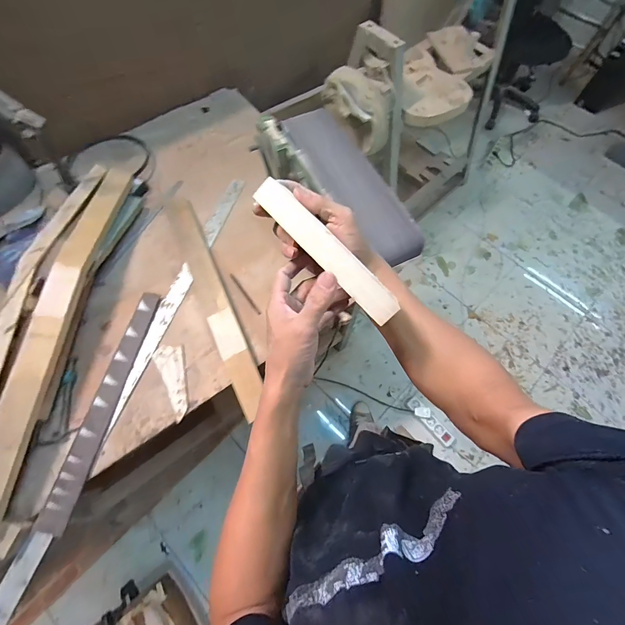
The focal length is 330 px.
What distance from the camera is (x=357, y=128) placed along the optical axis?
1.021 meters

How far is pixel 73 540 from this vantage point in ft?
3.699

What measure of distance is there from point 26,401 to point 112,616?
772mm

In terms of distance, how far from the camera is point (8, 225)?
0.874 metres

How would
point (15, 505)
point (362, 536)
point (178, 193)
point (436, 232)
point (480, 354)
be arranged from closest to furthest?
1. point (362, 536)
2. point (480, 354)
3. point (15, 505)
4. point (178, 193)
5. point (436, 232)

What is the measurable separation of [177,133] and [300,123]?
54.8 cm

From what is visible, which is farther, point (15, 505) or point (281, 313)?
point (15, 505)

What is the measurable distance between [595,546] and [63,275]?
0.911m

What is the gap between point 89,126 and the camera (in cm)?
106.9

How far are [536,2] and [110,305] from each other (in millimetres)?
2155

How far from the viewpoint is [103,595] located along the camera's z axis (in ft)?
3.671

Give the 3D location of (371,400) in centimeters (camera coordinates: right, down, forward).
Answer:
(24.8, 37.2, 140.4)

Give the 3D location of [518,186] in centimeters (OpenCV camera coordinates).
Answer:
(115.5, -70.7, 185.3)

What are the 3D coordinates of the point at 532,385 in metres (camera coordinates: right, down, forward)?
(0.982, 0.327, 1.476)

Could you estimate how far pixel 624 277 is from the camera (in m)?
1.672

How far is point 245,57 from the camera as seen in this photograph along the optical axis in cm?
114.2

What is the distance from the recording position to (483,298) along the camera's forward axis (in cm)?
160.3

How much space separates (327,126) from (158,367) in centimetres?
63.5

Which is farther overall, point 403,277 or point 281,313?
point 403,277

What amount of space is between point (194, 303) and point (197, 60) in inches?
33.50

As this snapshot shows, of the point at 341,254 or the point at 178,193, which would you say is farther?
the point at 178,193

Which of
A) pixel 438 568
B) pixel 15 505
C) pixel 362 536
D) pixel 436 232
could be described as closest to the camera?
pixel 438 568

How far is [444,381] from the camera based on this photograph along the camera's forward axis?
397 millimetres
